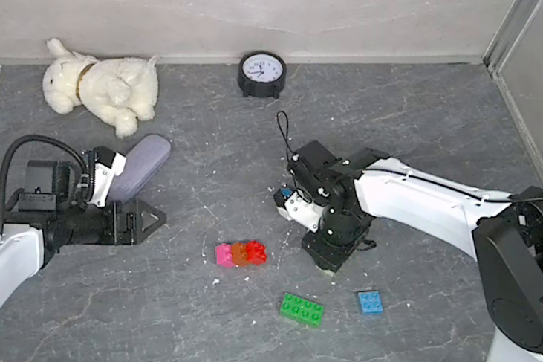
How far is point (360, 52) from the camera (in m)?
1.263
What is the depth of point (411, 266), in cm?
92.6
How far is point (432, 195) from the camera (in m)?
0.583
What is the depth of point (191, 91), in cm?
118.1
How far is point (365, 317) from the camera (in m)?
0.869
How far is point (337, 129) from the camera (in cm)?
111.0
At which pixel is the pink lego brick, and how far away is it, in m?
(223, 255), 0.903 m
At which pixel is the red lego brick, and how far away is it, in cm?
(255, 253), 90.8 cm
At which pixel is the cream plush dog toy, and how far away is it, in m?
(120, 91), 1.032 m
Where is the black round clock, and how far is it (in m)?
(262, 73), 1.174 m
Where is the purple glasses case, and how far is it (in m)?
(144, 154), 1.037 m
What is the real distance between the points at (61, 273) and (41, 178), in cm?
27.2
